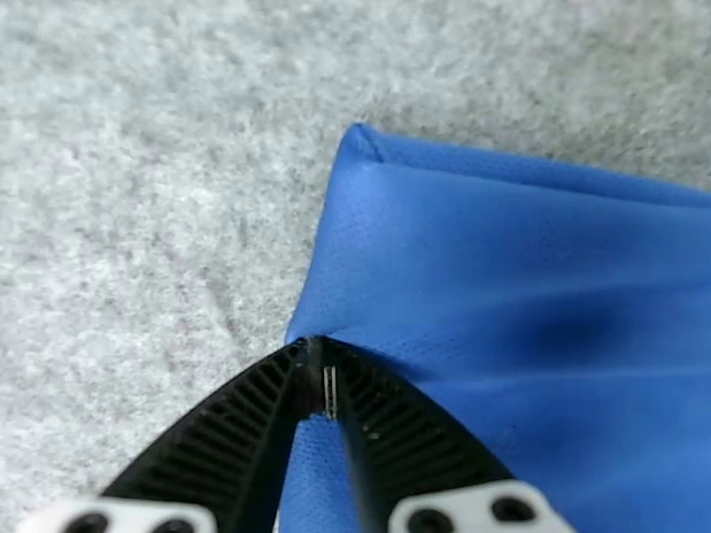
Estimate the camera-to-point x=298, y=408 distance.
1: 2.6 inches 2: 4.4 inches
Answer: 2
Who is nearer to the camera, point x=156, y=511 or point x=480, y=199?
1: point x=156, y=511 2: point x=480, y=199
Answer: 1
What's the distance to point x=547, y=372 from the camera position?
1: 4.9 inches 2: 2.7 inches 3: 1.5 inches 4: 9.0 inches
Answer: 1
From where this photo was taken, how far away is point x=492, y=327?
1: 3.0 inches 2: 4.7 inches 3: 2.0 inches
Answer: 2
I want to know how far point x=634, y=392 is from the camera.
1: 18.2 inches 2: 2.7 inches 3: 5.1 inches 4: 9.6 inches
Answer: 3
